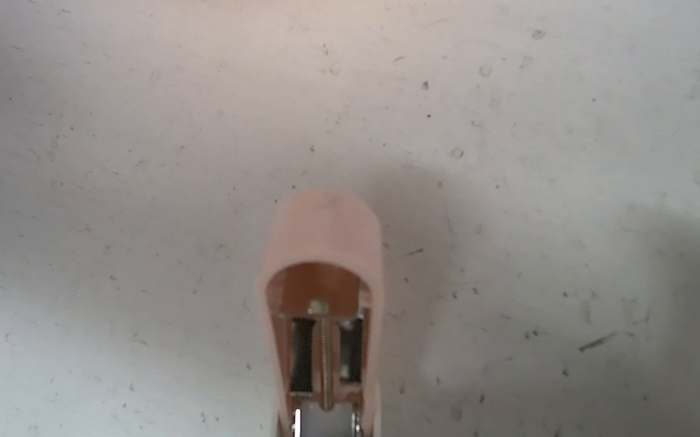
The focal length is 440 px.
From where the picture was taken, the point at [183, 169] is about 14.6cm away.
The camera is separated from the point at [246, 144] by 14.8cm.
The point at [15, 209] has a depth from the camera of 14.3cm.
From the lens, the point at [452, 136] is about 14.9cm away.
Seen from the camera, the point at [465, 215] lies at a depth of 14.2cm.
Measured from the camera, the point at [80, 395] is 12.7cm away.
